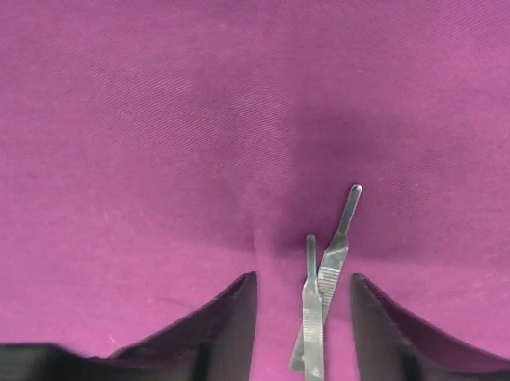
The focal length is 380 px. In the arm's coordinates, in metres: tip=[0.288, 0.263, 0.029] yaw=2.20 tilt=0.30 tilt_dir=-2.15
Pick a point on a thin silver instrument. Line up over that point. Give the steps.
Thin silver instrument: at (334, 257)
Spot straight below the gripper: (307, 259)
Error right in the image ≈ 0.012 m
Error up in the image ≈ 0.001 m
Image right, in the arm's axes = (cos(yaw), sin(yaw)) = (cos(2.20), sin(2.20)) = (-0.589, 0.808)
Image up, in the arm's axes = (-sin(yaw), cos(yaw)) = (-0.808, -0.589)
Move = error right × image right + error up × image up = 0.012 × (-0.589, 0.808) + 0.001 × (-0.808, -0.589) = (-0.008, 0.009) m
New position = tip + move = (0.288, 0.263) + (-0.008, 0.009) = (0.280, 0.272) m
Length of the move = √((-0.008)² + 0.009²) = 0.012 m
Lined up before the move (within 0.02 m)? 0.012 < 0.02, so yes
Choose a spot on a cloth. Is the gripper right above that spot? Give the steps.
Cloth: at (175, 139)
Spot straight below the gripper: (307, 259)
Error right in the image ≈ -0.046 m
Error up in the image ≈ 0.052 m
Image right, in the arm's axes = (cos(yaw), sin(yaw)) = (cos(2.20), sin(2.20)) = (-0.589, 0.808)
Image up, in the arm's axes = (-sin(yaw), cos(yaw)) = (-0.808, -0.589)
Move = error right × image right + error up × image up = -0.046 × (-0.589, 0.808) + 0.052 × (-0.808, -0.589) = (-0.015, -0.068) m
New position = tip + move = (0.288, 0.263) + (-0.015, -0.068) = (0.273, 0.195) m
Length of the move = √((-0.015)² + (-0.068)²) = 0.070 m
Lined up (within 0.02 m)? 0.070 ≥ 0.02, so no
